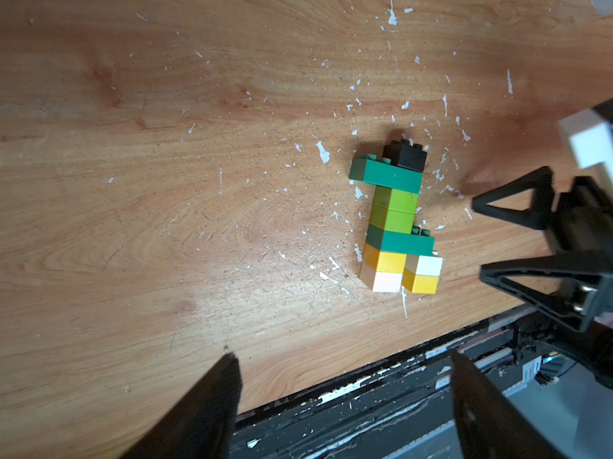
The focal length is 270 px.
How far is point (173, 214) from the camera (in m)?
0.221
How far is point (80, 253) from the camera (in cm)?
20.2
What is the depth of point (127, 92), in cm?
19.8
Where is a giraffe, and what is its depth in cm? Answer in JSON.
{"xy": [395, 220], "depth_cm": 26.9}
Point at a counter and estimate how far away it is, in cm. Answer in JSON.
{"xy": [156, 186], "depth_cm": 21.4}
